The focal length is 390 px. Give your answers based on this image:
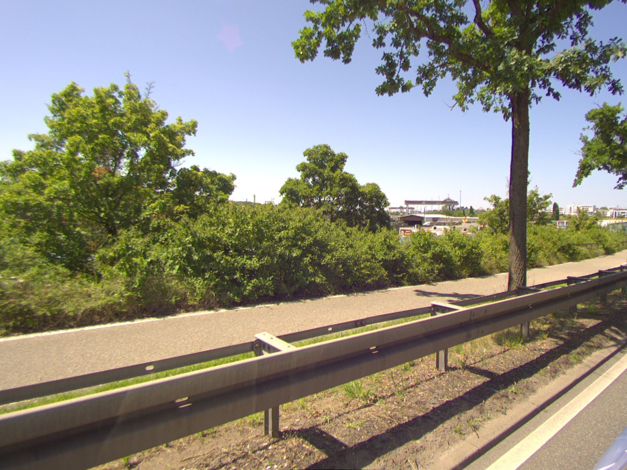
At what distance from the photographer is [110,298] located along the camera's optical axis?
5210 millimetres

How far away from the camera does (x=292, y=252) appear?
7093 mm

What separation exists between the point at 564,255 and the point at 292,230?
52.1ft

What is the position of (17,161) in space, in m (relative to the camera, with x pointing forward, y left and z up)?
(7.77, 5.73, 1.37)

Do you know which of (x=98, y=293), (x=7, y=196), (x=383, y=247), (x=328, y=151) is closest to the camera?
(x=98, y=293)

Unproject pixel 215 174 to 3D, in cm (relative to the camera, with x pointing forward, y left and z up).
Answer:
(965, 239, 144)

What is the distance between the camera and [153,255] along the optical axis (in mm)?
6493

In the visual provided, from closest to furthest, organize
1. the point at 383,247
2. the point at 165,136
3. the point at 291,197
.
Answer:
1. the point at 165,136
2. the point at 383,247
3. the point at 291,197

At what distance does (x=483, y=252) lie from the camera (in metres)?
11.8

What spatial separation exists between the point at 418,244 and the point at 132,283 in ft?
23.5

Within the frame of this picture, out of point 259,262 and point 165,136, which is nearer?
point 259,262

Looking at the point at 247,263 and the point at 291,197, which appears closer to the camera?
the point at 247,263

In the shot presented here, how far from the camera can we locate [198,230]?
6359 mm

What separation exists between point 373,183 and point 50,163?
12602 mm

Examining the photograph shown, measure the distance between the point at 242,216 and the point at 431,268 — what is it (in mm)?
5376

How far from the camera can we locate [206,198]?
8.19 metres

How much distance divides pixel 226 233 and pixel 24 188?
3942 mm

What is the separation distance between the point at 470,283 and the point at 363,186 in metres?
9.60

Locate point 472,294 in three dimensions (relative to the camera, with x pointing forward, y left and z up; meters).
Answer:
(8.12, -3.37, -1.21)

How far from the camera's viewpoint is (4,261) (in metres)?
5.10

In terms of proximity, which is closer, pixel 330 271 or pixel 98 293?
pixel 98 293

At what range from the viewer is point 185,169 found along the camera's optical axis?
821 centimetres

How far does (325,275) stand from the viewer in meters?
7.74
